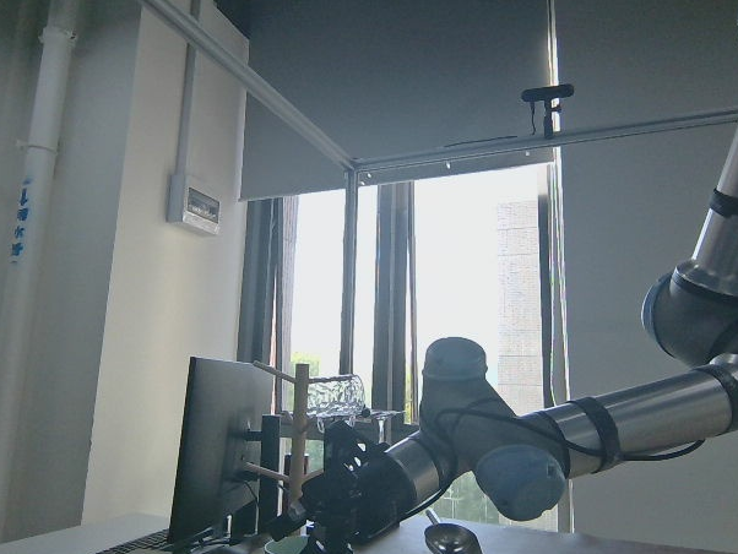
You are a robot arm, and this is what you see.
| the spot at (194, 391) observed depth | 3 ft |
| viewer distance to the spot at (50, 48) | 8 ft |
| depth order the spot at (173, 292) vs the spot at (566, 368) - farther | the spot at (173, 292) |
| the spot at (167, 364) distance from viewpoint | 9 ft |
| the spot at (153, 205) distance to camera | 9 ft |
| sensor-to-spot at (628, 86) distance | 8 ft |
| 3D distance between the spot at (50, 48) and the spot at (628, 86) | 8 ft |
